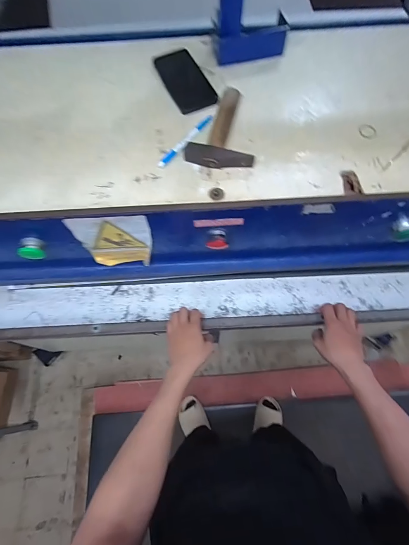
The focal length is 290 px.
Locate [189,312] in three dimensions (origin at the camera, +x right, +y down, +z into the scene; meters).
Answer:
(-0.031, 0.086, 0.614)

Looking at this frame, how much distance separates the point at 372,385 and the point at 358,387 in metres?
0.025

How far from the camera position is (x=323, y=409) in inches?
57.53

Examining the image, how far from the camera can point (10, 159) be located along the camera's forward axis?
49.7 cm

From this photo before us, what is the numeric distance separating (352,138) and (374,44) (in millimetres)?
269

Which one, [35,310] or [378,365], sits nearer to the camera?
[35,310]

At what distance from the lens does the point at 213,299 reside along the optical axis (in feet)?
2.234

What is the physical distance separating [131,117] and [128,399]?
4.197ft

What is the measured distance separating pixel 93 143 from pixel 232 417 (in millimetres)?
1263

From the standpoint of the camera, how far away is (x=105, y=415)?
1.358 m

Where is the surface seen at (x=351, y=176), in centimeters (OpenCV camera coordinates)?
(23.8, -15.5, 46.7)

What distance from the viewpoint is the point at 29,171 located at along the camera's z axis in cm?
48.9

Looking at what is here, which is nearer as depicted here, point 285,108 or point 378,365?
point 285,108

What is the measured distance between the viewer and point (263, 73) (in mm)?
570

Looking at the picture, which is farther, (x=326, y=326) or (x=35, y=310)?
(x=35, y=310)

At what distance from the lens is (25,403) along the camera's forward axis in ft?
4.900

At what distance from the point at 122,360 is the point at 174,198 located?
4.522 ft

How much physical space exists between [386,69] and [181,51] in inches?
15.54

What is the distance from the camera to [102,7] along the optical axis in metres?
1.356

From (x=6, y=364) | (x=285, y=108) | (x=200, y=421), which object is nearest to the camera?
(x=285, y=108)

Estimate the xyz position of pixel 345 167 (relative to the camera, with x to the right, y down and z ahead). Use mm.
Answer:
(229, -172, 469)

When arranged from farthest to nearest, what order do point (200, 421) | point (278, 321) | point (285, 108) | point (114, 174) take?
point (200, 421) → point (278, 321) → point (285, 108) → point (114, 174)

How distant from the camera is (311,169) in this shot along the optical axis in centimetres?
46.5
